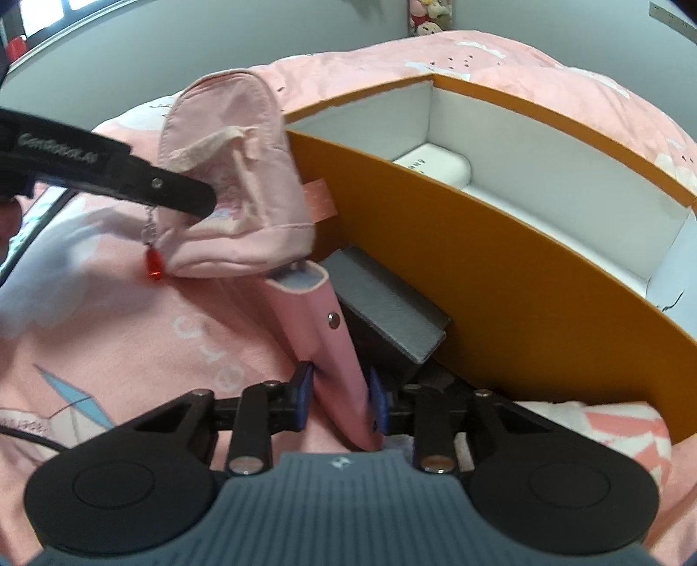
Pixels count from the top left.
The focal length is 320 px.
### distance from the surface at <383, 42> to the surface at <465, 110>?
Just about 72.0 inches.

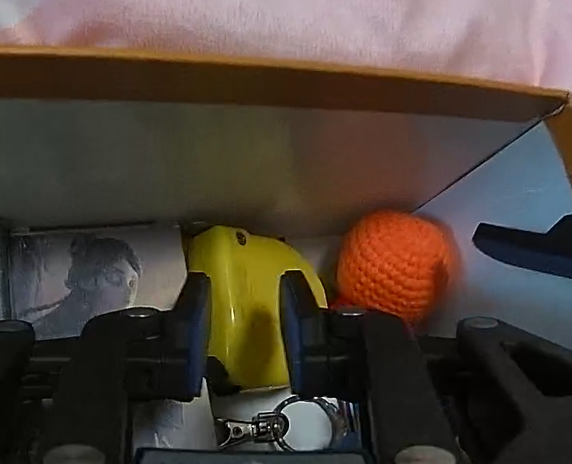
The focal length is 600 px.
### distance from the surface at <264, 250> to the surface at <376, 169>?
Just about 1.7 inches.

